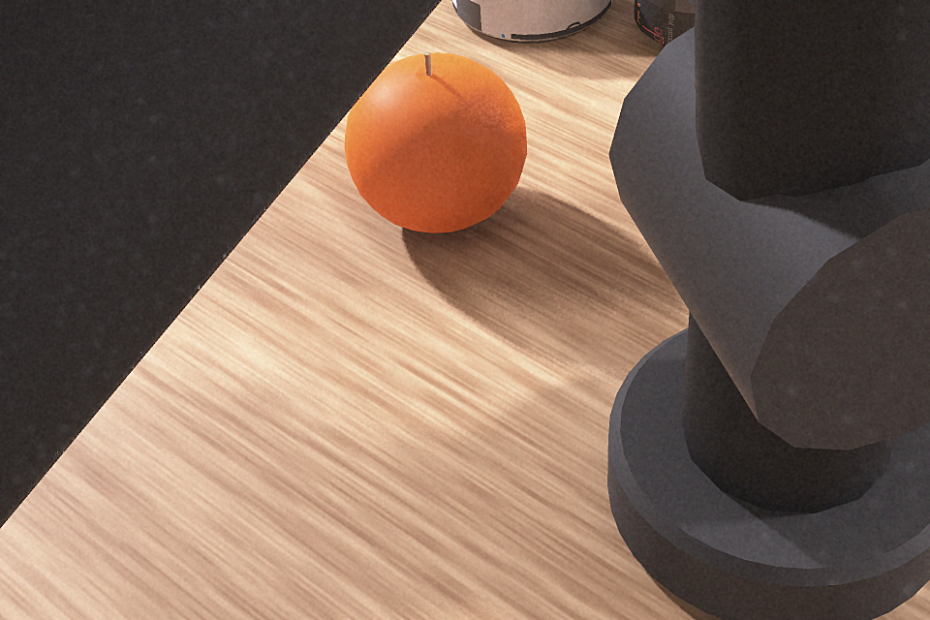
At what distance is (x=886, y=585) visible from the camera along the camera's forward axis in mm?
449

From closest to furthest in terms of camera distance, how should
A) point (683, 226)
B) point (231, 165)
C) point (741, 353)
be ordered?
point (231, 165) → point (741, 353) → point (683, 226)

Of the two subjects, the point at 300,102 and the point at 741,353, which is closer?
the point at 300,102

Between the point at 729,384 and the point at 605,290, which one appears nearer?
the point at 729,384

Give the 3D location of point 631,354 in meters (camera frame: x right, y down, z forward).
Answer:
(0.066, 0.018, 0.557)

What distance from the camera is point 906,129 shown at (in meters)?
0.346

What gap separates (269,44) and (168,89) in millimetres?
17

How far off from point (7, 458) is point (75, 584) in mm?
299

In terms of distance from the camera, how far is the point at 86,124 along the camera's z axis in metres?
0.197

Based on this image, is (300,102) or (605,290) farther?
(605,290)

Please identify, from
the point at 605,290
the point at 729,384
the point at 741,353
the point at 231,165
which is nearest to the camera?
the point at 231,165

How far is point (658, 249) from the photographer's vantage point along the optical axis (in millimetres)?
423

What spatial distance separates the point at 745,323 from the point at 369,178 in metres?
0.246

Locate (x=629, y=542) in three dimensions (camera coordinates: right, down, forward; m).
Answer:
(0.057, 0.080, 0.484)

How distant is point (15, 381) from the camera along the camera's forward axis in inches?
8.10

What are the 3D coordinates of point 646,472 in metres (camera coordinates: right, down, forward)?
(0.061, 0.054, 0.471)

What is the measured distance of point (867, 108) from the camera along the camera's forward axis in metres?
0.338

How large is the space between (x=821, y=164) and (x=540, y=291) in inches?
9.50

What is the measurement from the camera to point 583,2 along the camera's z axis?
0.699m

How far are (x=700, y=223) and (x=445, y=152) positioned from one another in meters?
0.195

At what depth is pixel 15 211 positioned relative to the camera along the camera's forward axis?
0.645 feet

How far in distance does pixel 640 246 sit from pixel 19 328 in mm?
423

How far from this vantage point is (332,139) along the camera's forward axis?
66.7 cm
